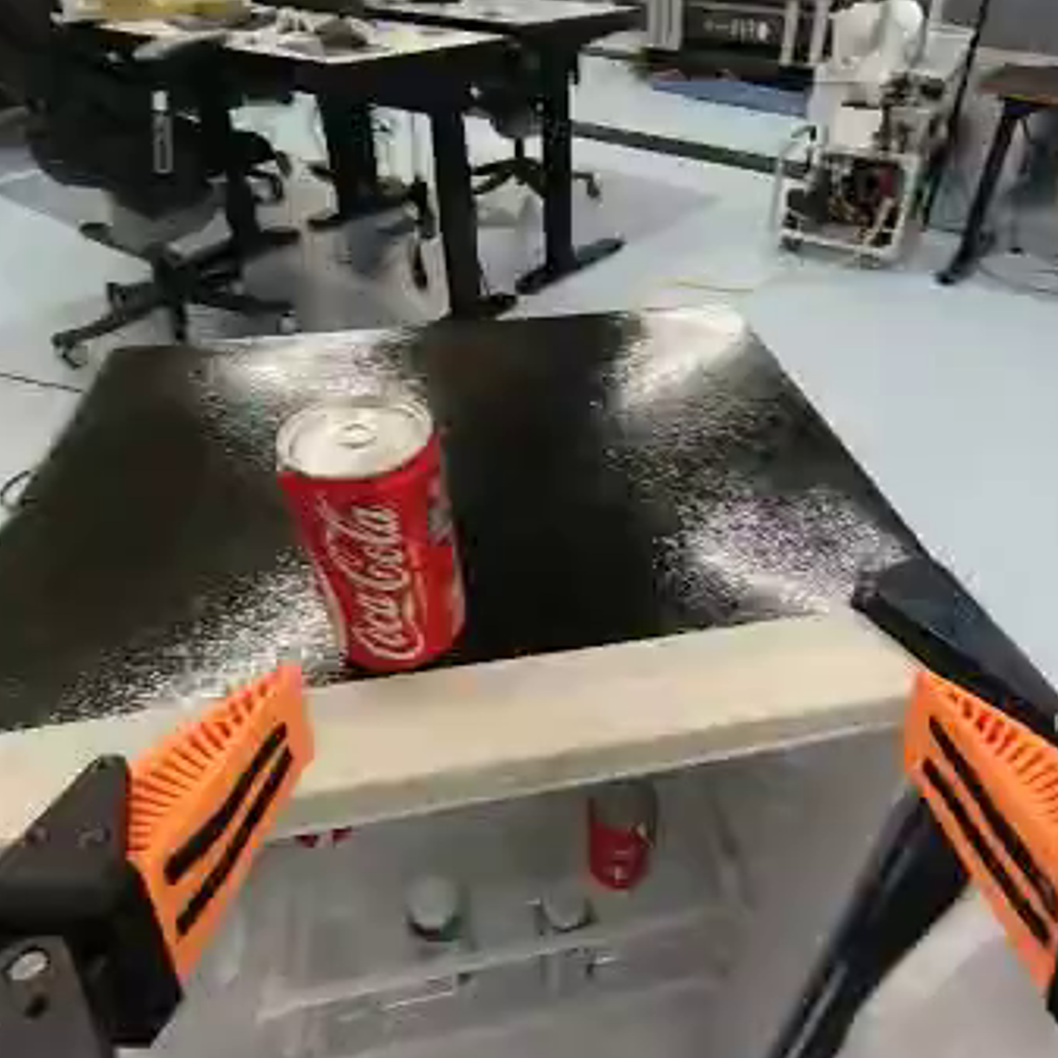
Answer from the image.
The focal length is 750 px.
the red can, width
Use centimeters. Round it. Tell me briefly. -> A gripper closing on the red can needs an opening of about 5 cm.
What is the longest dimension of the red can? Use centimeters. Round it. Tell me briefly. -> The longest visible dimension of the red can is 11 cm.
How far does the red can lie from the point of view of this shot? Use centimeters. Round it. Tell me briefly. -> The red can has a depth from the camera of 27 cm.
